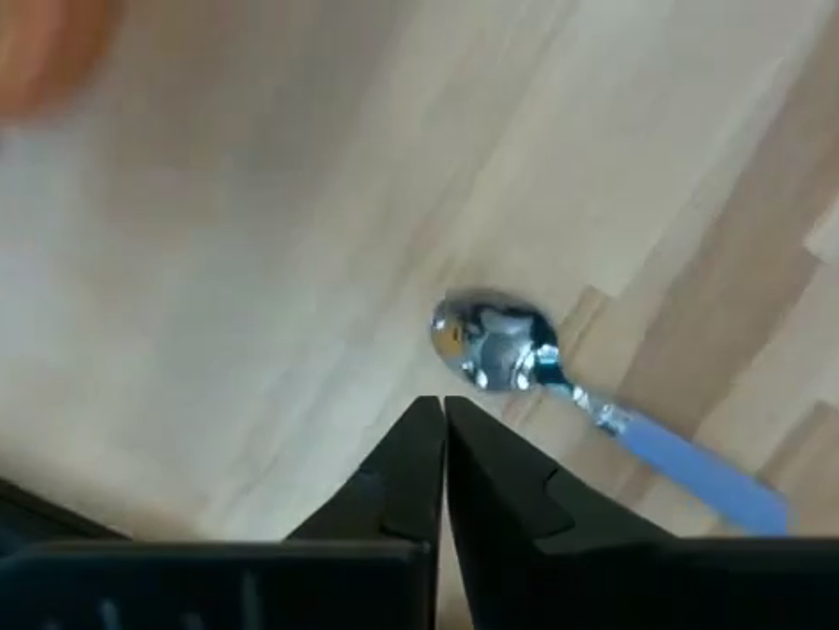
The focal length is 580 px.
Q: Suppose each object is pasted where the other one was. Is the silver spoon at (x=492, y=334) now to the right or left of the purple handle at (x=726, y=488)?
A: right
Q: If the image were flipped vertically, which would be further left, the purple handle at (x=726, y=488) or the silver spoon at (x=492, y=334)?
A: the silver spoon
